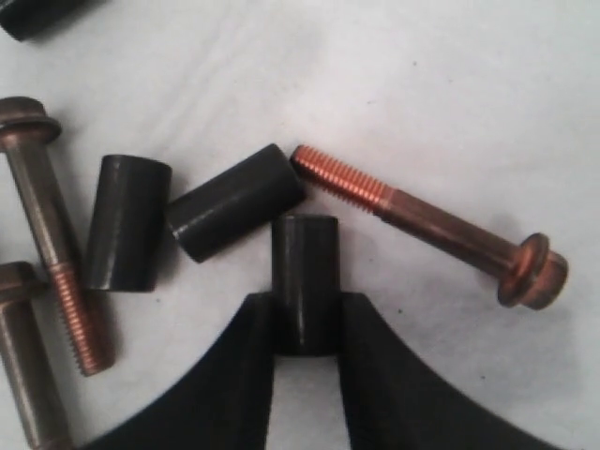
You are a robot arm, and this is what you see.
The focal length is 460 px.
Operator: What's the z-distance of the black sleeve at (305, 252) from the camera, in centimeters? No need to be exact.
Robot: About 11 cm.
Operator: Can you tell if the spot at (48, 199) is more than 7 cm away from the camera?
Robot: Yes.
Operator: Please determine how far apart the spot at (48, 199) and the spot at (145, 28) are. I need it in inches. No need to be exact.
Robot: About 2 in, straight-line.
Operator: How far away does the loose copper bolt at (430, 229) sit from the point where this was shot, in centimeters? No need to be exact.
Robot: It's 11 cm away.
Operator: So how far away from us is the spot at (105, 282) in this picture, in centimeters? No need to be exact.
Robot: Estimated at 10 cm.
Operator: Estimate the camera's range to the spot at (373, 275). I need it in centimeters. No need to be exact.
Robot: That's 12 cm.
